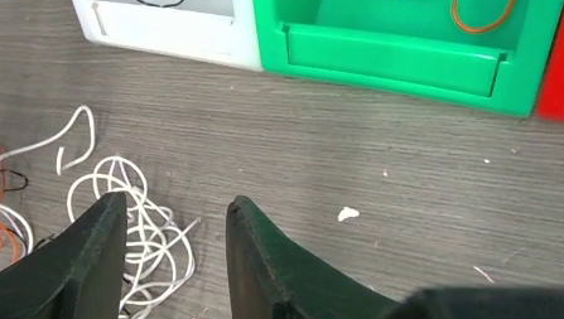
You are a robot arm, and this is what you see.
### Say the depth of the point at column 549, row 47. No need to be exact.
22 centimetres.

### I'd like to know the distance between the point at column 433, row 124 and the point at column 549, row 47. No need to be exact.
7 centimetres.

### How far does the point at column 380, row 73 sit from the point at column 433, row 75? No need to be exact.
2 centimetres.

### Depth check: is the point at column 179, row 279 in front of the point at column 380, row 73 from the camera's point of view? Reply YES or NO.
NO.

